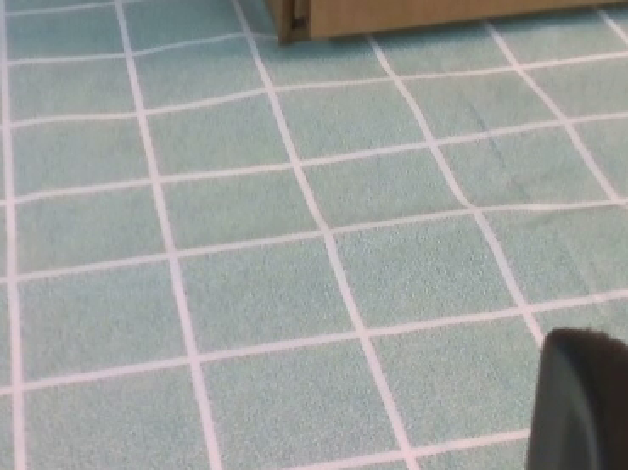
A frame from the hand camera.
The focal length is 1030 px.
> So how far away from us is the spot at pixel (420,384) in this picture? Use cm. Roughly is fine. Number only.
28
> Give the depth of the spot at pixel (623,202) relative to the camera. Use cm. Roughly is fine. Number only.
34
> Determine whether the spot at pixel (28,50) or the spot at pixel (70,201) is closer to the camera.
spot at pixel (70,201)
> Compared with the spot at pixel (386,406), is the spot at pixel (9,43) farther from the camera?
yes
